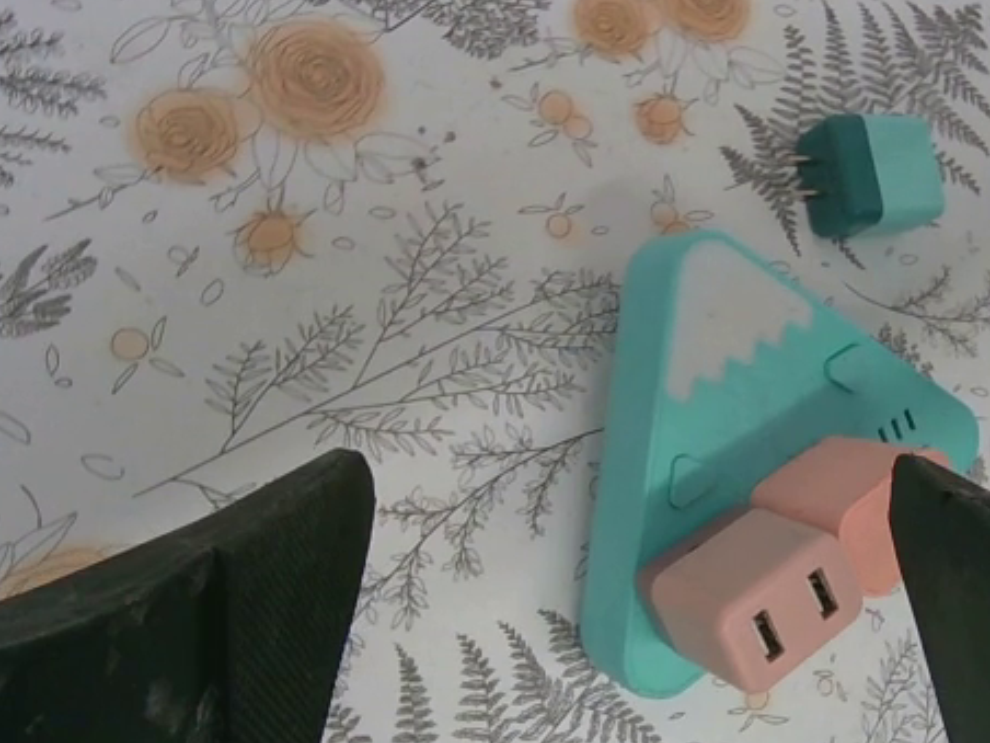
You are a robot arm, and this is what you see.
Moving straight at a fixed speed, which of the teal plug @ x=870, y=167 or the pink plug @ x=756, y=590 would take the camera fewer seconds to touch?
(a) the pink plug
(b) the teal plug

a

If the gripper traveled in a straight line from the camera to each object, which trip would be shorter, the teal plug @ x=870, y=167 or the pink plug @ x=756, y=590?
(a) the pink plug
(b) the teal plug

a

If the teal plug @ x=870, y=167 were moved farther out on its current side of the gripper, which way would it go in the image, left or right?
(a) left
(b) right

b

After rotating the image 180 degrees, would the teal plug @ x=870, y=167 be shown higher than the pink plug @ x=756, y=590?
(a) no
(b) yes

a

